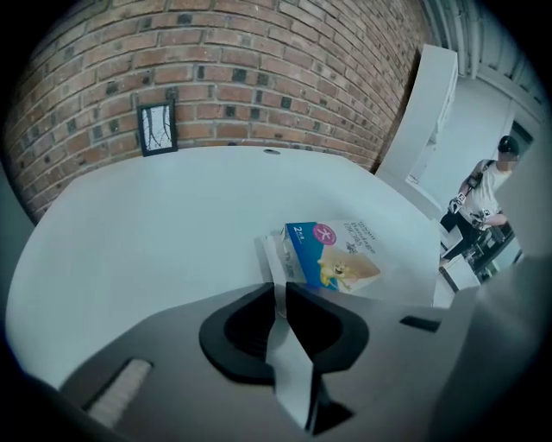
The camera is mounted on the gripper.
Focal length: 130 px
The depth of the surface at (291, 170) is 13.0 in.
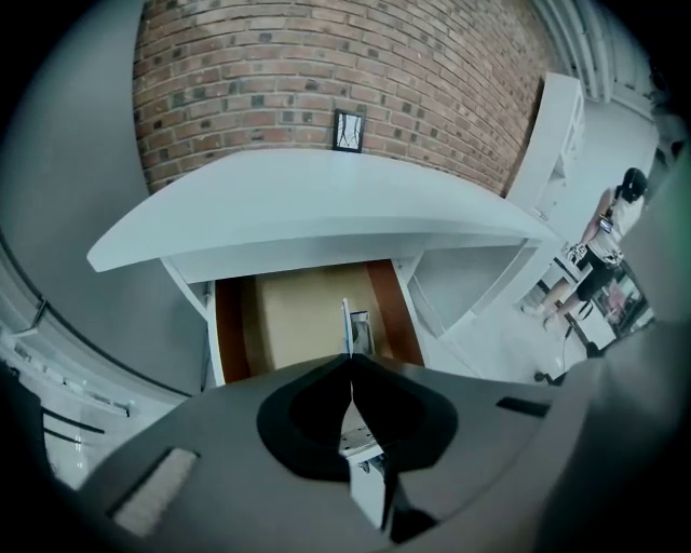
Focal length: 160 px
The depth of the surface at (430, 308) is 32.9 in.
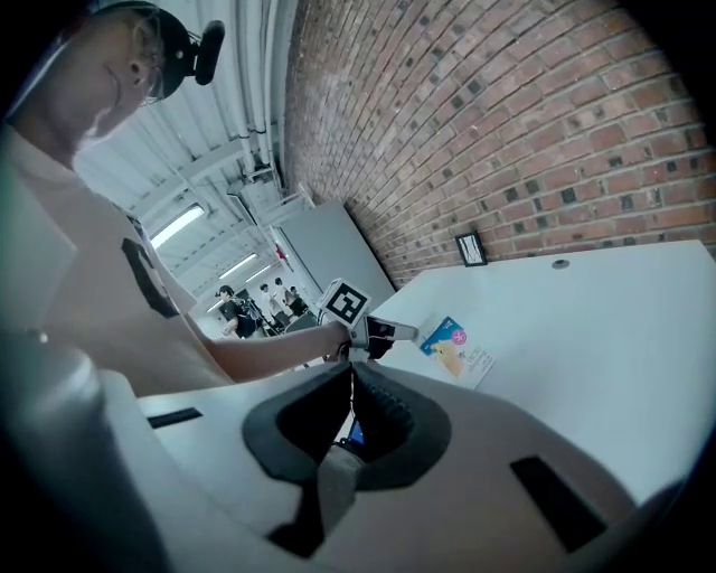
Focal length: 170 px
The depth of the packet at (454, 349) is 11.3 in.
